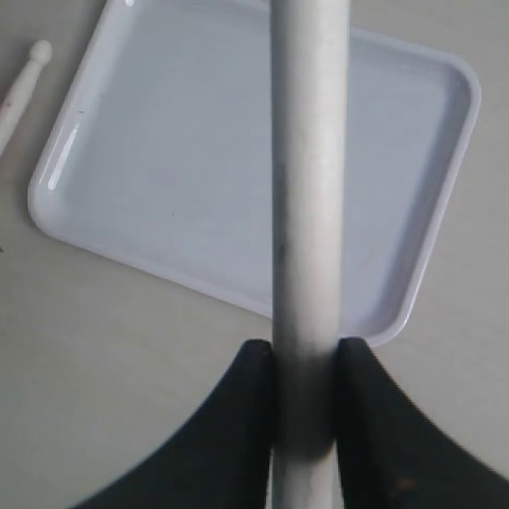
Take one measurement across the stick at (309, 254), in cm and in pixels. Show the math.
Real size ≈ 1.3 cm
Edge pixels: (274, 253), (340, 255)
Apparent size = √((340 - 274)² + (255 - 253)²) = 66 px
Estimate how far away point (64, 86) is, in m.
0.37
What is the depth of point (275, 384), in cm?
10.5
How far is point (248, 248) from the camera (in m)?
0.34
